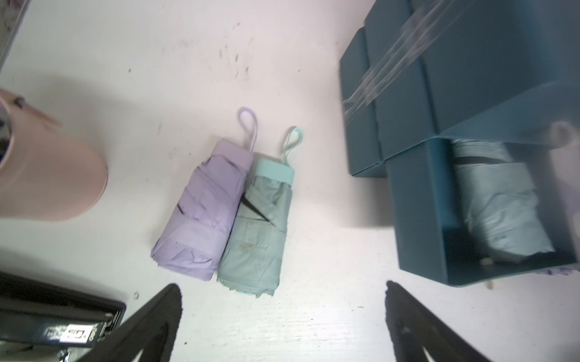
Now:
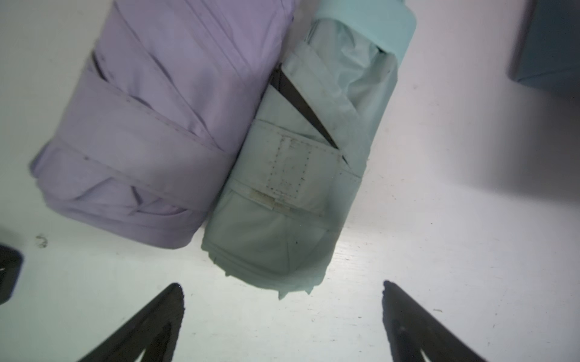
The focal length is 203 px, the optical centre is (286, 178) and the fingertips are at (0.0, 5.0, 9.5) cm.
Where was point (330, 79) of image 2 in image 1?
[263, 197]
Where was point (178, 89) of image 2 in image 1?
[208, 212]
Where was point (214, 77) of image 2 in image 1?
[220, 205]
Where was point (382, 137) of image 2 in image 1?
[297, 212]
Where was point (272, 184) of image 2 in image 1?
[245, 241]
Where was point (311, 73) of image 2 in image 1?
[255, 196]
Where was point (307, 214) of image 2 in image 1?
[262, 252]
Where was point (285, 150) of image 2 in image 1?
[248, 226]
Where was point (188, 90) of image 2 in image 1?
[211, 212]
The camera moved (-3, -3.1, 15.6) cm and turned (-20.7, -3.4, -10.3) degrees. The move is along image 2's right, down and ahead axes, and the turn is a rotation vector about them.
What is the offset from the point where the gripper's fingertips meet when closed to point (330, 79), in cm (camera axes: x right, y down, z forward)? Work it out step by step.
Same point in image 1: (263, 197)
Lens distortion: small
With the camera's turn undone = (263, 197) rotated by (20.7, 3.4, 10.3) degrees = (278, 119)
Parallax in x = 278 - 330 = -52 px
Pixels from centre = 278 - 286 = -8 px
Depth = (focal length · move right - pixels from centre · move ahead) / parallax = (203 · (-3) - (-8) · 15.6) / (-52) = (-609 - (-124.8)) / (-52) = -484.2 / (-52) = 9.3 cm
Right of the camera ≈ 2.0 cm
Down from the camera ≈ -4.3 cm
Offset = (right, down, depth) - fingertips = (2.0, -4.3, 9.3) - (0.0, 5.0, 9.5) = (2.0, -9.3, -0.2) cm
Would closing now pinch that exact spot? no
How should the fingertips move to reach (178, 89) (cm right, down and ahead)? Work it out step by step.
Same point in image 1: (208, 212)
Lens distortion: small
With the camera's turn undone = (208, 212) rotated by (20.7, 3.4, 10.3) degrees = (222, 125)
Parallax in x = 222 - 178 = 44 px
Pixels from centre = 222 - 286 = -64 px
Depth = (focal length · move right - pixels from centre · move ahead) / parallax = (203 · (-3) - (-64) · 15.6) / 44 = (-609 - (-998.4)) / 44 = 389.4 / 44 = 8.8 cm
Right of the camera ≈ -4.7 cm
Down from the camera ≈ -3.6 cm
Offset = (right, down, depth) - fingertips = (-4.7, -3.6, 8.8) - (0.0, 5.0, 9.5) = (-4.7, -8.6, -0.7) cm
Would closing now pinch that exact spot? no
